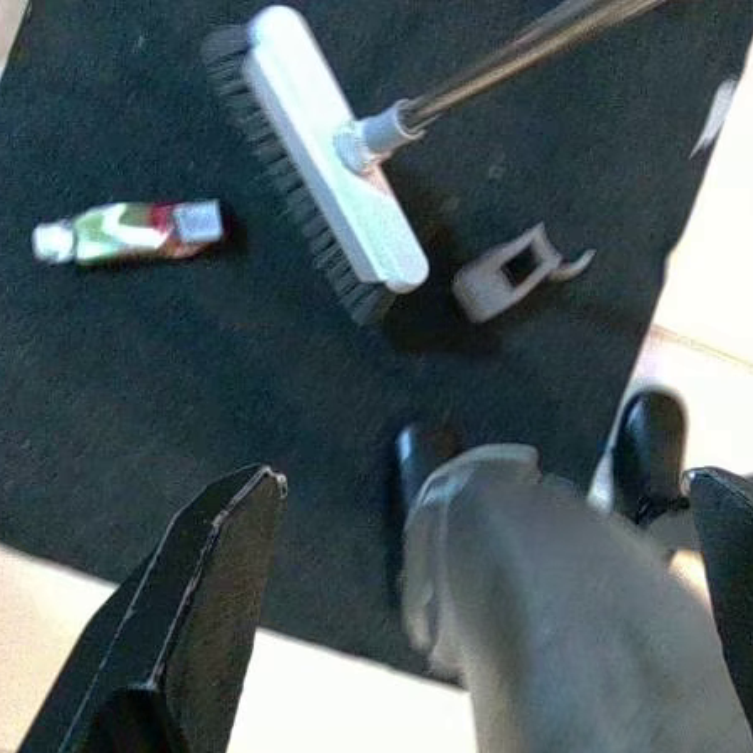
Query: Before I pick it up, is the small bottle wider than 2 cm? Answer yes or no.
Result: yes
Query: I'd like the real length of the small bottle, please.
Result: It's about 16.5 cm long.
